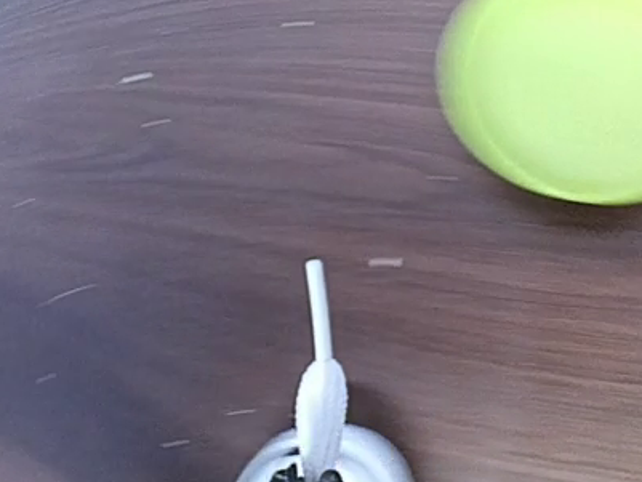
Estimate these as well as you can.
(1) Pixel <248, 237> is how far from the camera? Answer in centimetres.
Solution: Around 31.5 centimetres
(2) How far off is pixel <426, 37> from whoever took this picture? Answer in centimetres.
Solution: Around 31.1 centimetres
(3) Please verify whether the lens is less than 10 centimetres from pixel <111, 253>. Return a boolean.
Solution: False
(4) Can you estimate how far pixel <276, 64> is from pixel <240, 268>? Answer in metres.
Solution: Around 0.138 metres
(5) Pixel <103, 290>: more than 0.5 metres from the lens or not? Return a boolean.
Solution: False
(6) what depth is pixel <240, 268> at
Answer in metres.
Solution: Around 0.311 metres
